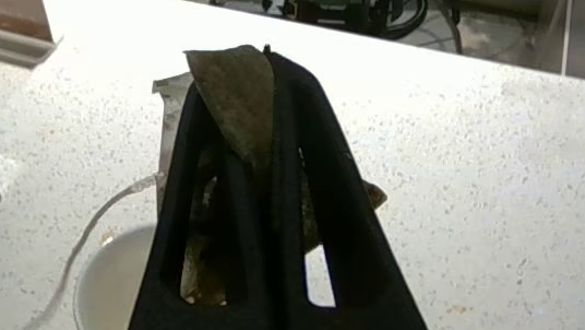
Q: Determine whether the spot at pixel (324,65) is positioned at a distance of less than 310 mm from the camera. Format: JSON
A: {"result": false}
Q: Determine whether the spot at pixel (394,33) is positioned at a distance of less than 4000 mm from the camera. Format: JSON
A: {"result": true}
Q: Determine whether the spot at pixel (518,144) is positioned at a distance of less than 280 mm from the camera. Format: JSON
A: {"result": false}
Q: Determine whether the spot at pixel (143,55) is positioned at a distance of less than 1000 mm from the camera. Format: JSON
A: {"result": true}
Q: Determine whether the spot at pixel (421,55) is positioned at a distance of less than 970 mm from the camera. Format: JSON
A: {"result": true}
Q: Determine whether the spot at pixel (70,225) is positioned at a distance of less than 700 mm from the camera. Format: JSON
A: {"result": true}
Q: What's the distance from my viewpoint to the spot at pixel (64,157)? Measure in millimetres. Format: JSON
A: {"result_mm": 553}
